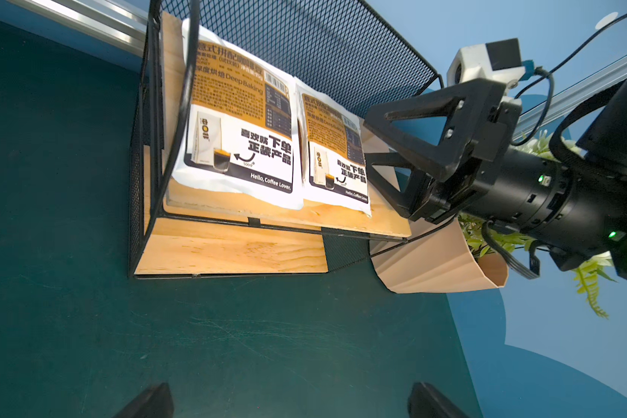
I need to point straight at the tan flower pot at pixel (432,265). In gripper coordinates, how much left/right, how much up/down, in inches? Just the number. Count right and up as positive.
(8.9, -5.5)
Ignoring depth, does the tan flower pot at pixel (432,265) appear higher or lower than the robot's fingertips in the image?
higher
